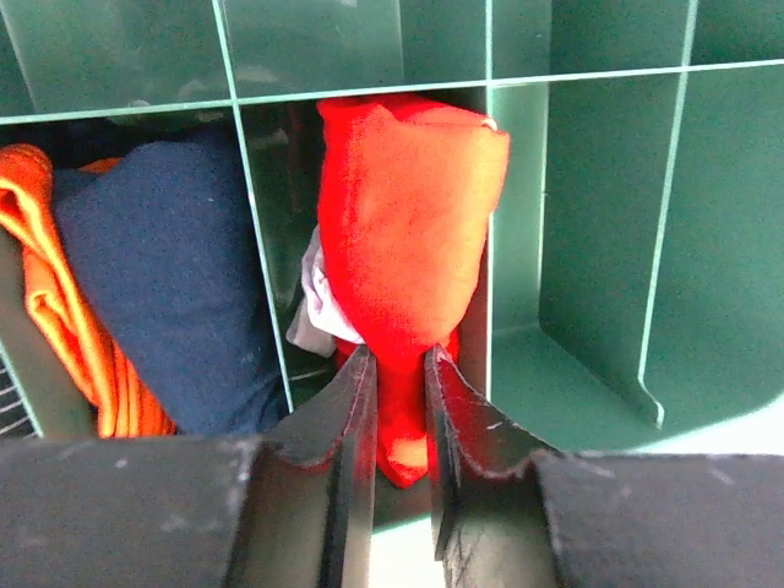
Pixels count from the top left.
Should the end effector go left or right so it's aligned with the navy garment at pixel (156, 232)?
left

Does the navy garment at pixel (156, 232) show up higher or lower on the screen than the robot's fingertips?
Higher.

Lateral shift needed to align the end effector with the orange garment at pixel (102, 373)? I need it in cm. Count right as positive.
-8.2

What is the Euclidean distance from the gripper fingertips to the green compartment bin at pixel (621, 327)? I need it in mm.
82

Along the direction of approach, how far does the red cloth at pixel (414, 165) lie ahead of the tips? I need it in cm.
0.7

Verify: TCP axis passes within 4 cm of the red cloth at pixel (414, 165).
No.

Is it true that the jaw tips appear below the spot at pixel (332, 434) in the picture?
No.

